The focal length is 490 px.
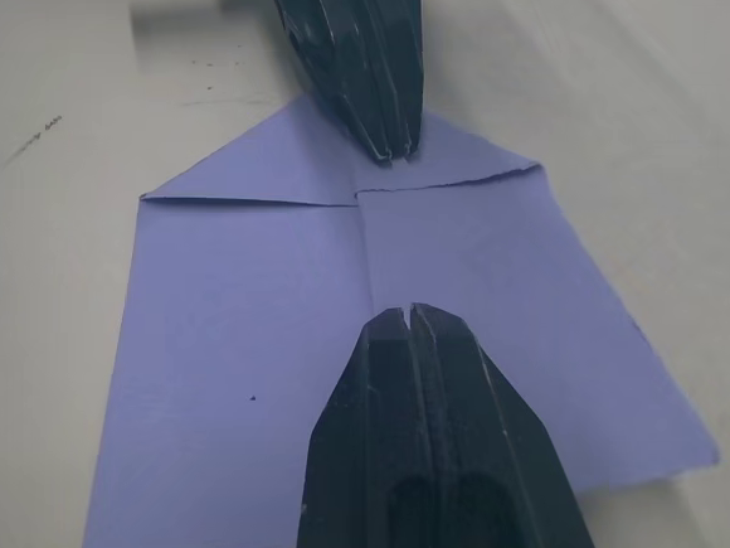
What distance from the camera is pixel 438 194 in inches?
4.89

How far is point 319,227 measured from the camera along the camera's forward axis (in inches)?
4.64

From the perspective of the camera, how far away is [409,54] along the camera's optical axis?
12.5cm

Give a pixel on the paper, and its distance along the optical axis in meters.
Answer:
[243,350], 0.101 meters

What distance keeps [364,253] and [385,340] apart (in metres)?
0.041

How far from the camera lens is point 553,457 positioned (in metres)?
0.062

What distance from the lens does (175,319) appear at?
103 mm

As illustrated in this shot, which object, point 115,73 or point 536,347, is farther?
point 115,73

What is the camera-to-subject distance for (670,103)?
159 millimetres

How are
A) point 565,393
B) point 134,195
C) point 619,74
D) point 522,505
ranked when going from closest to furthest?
1. point 522,505
2. point 565,393
3. point 134,195
4. point 619,74

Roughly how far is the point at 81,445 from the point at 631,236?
5.47 inches

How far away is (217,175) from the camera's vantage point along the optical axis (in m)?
0.127

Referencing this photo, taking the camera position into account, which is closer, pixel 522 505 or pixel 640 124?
pixel 522 505

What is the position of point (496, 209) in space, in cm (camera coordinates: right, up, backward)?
(3.3, 1.6, -12.3)

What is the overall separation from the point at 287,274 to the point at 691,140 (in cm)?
13.2

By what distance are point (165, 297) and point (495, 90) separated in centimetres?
11.8

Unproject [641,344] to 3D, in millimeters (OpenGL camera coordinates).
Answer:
(60, -15, -105)

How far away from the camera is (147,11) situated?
0.163m
